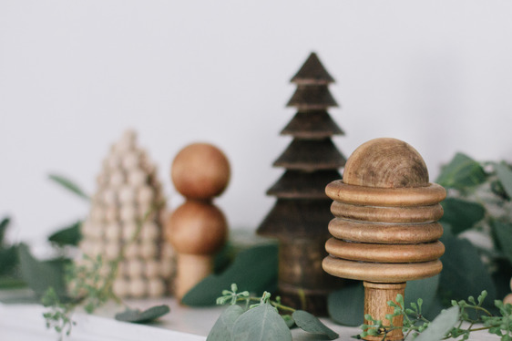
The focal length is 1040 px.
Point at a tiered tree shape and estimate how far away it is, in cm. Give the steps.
Location: (306, 191)
Opposite edges: (301, 308), (313, 53)
Apparent span = sqrt((313 - 301)^2 + (308 - 53)^2) = 255 px
Physical span: about 18.4 cm
Distance from the camera = focal length * physical span / apparent span = 1040 * 18.4 / 255 = 75.0 cm
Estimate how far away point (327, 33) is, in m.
0.901
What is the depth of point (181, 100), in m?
1.013
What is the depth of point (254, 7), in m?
0.949
